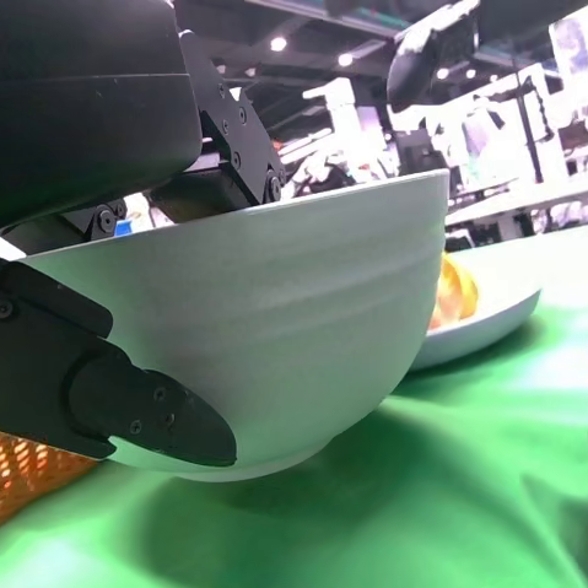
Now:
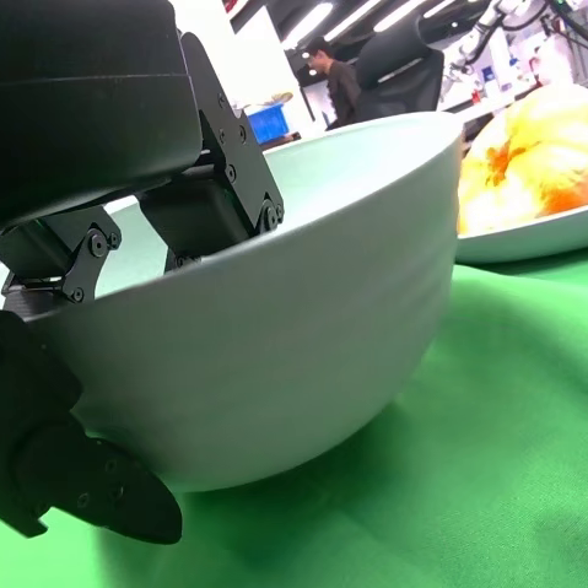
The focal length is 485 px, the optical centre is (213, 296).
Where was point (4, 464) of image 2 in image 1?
on the gripper
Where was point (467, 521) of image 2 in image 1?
out of view
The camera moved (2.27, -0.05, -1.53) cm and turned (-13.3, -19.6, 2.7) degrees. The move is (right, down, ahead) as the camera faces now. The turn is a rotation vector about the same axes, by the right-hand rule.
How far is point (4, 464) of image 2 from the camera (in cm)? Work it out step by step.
In image 1: it moves with the camera, so can't triangulate
Estimated depth ≈ 7.1 cm
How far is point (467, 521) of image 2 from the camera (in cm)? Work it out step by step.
In image 1: out of view, so can't triangulate
Estimated depth ≈ 12.2 cm
